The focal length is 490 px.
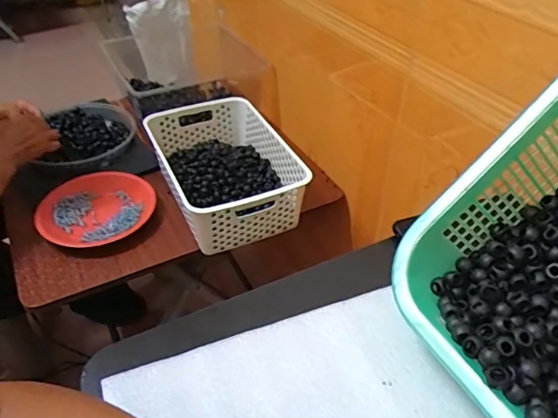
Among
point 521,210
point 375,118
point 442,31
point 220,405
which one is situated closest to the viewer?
point 220,405

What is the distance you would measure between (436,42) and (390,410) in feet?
1.475

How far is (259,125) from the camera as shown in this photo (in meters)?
0.937

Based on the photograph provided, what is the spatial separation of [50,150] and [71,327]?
1.239 feet

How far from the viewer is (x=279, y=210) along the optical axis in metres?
0.789

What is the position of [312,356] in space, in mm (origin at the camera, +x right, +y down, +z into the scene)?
(28, 123, 407)

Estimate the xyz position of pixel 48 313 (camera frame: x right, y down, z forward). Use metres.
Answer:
(-0.473, 0.214, 1.003)

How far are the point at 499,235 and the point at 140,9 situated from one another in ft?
4.510

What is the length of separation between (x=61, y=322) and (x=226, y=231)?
485 millimetres

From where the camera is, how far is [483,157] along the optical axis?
39.1cm

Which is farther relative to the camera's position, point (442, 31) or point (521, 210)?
point (442, 31)

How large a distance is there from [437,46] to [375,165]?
265mm

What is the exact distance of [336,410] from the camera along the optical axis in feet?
1.212

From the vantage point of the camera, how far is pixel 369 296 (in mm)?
453

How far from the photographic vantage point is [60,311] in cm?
100.0

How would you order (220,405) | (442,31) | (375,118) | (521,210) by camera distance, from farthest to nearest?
(375,118), (442,31), (521,210), (220,405)

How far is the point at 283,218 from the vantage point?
0.809 meters

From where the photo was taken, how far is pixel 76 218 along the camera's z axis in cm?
86.1

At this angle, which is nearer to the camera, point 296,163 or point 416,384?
point 416,384

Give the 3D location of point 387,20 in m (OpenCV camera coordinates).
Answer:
(0.161, -0.280, 0.727)

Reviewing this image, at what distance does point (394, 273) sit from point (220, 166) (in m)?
0.522

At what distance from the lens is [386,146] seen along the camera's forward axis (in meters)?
0.792

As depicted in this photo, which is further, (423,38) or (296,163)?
(296,163)
